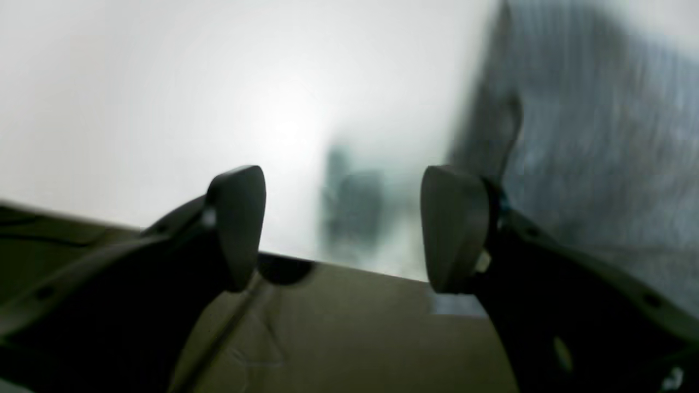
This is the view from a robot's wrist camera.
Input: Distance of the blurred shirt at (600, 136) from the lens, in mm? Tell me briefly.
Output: 176 mm.
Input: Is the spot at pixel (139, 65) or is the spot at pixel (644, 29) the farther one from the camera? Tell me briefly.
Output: The spot at pixel (139, 65) sits farther back.
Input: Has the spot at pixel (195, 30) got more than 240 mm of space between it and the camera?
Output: no
